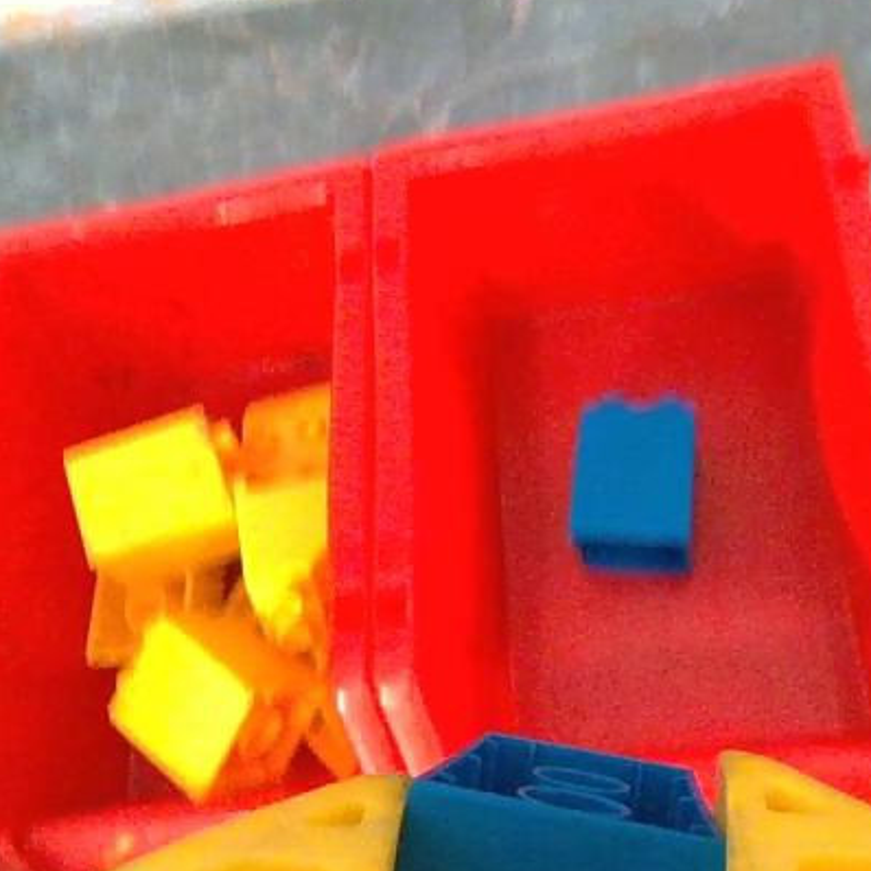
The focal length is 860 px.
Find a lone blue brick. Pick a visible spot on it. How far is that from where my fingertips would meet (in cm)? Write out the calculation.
Where the fingertips would meet: pixel (566, 809), depth ~ 9.3 cm
Lone blue brick: pixel (635, 482), depth ~ 22.4 cm
Ahead = object depth - fingertip depth = 22.4 - 9.3 = 13.1 cm
Right of the fingertips ~ 1.9 cm
Down from the fingertips ~ -3.6 cm
Total distance = sqrt(ahead**2 + right**2 + down**2) = sqrt(13.1**2 + 1.9**2 + (-3.6)**2) = 13.7 cm
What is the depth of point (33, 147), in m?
0.369
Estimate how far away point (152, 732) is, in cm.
21.9
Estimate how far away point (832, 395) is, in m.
0.216
